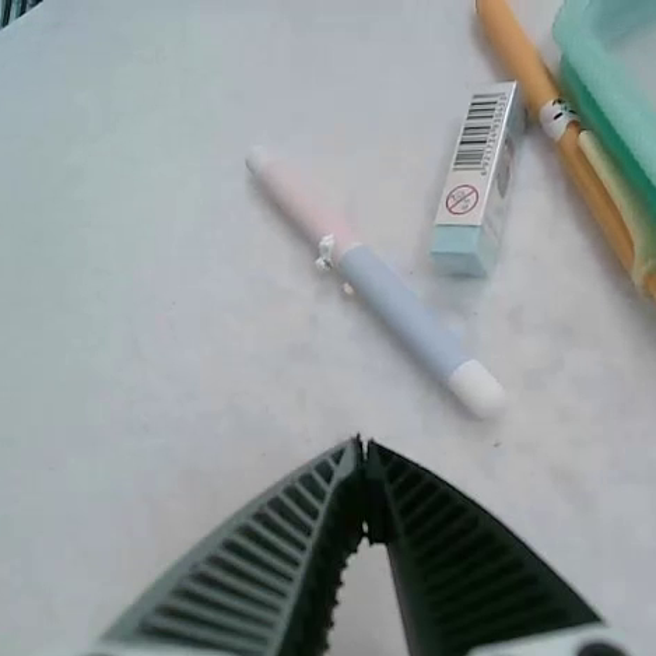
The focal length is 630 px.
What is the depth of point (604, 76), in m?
0.181
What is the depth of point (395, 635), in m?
0.168
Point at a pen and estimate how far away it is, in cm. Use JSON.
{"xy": [375, 287], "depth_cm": 19.5}
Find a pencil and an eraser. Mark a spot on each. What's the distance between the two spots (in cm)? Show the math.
Pencil: at (576, 155), depth ≈ 19.0 cm
Eraser: at (474, 183), depth ≈ 19.2 cm
Difference in the image plane ≈ 3.1 cm
Depth difference = 19.2 − 19.0 = 0.2 cm
Distance = √(difference in the image plane² + depth difference²) = √(3.1² + 0.2²) = 3.1 cm
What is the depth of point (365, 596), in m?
0.174
